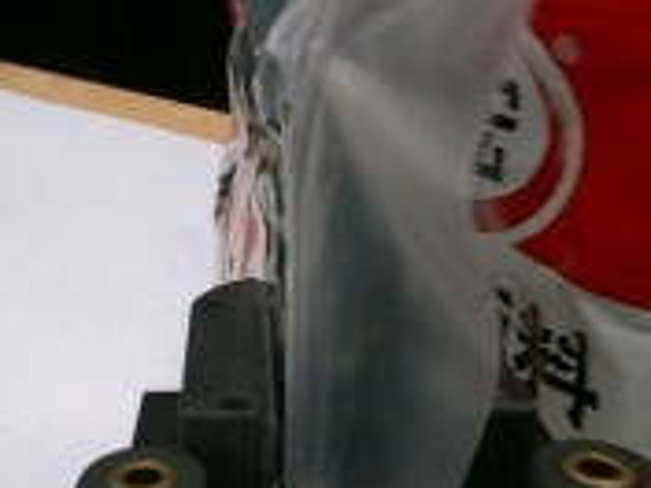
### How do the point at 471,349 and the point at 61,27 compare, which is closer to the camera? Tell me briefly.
The point at 471,349 is closest.

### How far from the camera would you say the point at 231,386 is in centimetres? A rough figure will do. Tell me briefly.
About 8 cm.

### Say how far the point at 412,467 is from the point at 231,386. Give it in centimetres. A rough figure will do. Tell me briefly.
About 2 cm.

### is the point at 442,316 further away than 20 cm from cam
No

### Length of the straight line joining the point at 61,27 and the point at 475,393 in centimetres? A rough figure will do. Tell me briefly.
Approximately 169 cm.

